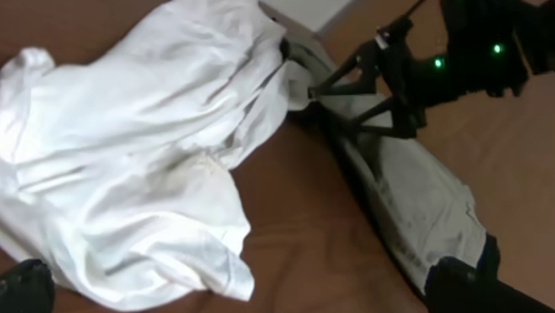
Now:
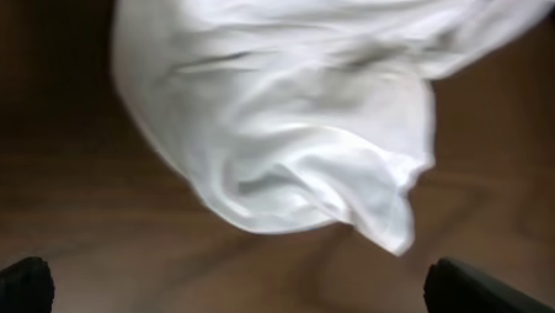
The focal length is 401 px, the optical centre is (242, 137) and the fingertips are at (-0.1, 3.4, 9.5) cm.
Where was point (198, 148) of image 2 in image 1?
[61, 244]
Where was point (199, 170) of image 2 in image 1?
[67, 261]
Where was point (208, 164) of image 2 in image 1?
[73, 256]
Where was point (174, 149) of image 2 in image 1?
[38, 247]
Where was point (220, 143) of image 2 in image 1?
[79, 239]
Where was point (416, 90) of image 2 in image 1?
[220, 176]
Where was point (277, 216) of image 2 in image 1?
[143, 294]
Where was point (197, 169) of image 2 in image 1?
[64, 260]
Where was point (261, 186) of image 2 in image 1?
[122, 270]
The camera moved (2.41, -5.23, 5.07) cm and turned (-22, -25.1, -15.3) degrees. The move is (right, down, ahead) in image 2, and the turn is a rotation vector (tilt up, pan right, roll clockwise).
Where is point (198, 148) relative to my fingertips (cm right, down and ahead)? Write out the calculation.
Match in image 1: (61, 244)
Lens distortion: small
With the camera's turn undone = (61, 244) rotated by (22, 25.1, 15.3) degrees = (249, 60)
Parallax in y = 60 - 148 = -88 px
Pixels from centre = 60 - 137 = -77 px
Depth = (focal length · move down - pixels from centre · move ahead) / parallax = (401 · (-5.23) - (-77) · 5.07) / (-88) = (-2097.23 - (-390.39)) / (-88) = -1706.84 / (-88) = 19.4 cm
Right of the camera = (x - centre x) · depth / focal length = (198 - 242) · 19.4 / 401 = -2.1 cm
Down from the camera = (y - centre y) · depth / focal length = (148 - 137) · 19.4 / 401 = 0.5 cm
Offset = (right, down, depth) - fingertips = (-2.1, 0.5, 19.4) - (-0.1, 3.4, 9.5) = (-2.0, -2.9, 9.9) cm
If I closed now, would that point be between the fingertips? no
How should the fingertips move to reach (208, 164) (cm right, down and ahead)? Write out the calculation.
Match in image 1: (73, 256)
Lens distortion: small
With the camera's turn undone = (73, 256) rotated by (22, 25.1, 15.3) degrees = (257, 74)
Parallax in y = 74 - 164 = -90 px
Pixels from centre = 74 - 137 = -63 px
Depth = (focal length · move down - pixels from centre · move ahead) / parallax = (401 · (-5.23) - (-63) · 5.07) / (-90) = (-2097.23 - (-319.41)) / (-90) = -1777.82 / (-90) = 19.8 cm
Right of the camera = (x - centre x) · depth / focal length = (208 - 242) · 19.8 / 401 = -1.7 cm
Down from the camera = (y - centre y) · depth / focal length = (164 - 137) · 19.8 / 401 = 1.3 cm
Offset = (right, down, depth) - fingertips = (-1.7, 1.3, 19.8) - (-0.1, 3.4, 9.5) = (-1.6, -2.1, 10.3) cm
If I closed now, would that point be between the fingertips? no
